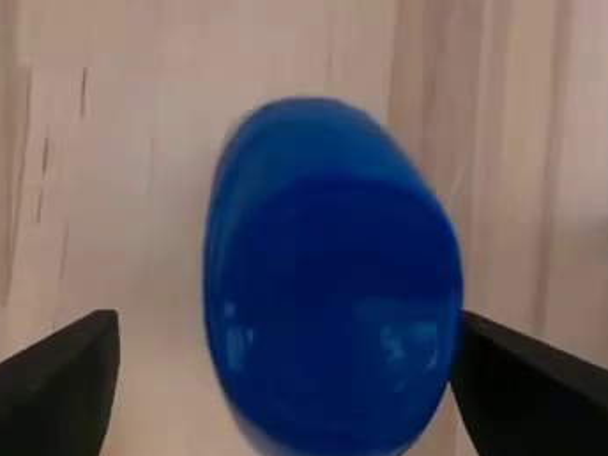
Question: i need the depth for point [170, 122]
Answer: Approx. 0.170 metres.

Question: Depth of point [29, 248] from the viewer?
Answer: Approx. 0.165 metres.

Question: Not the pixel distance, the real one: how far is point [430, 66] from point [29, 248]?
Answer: Approx. 0.134 metres.

